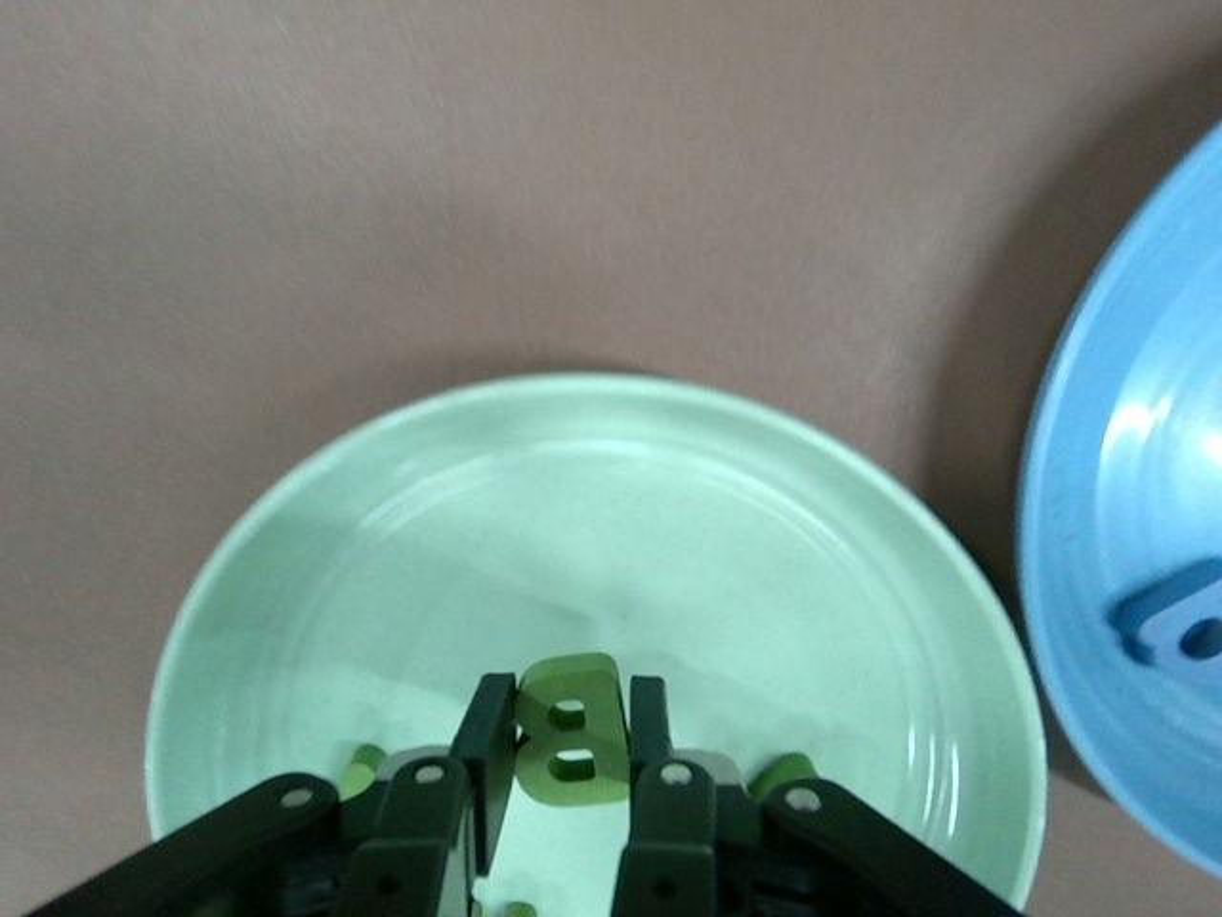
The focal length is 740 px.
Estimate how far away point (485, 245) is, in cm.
16.4
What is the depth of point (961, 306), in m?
0.164
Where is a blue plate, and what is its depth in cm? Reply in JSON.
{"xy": [1121, 467], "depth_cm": 16.4}
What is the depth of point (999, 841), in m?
0.166
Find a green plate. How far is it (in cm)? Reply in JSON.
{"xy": [669, 526], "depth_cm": 17.1}
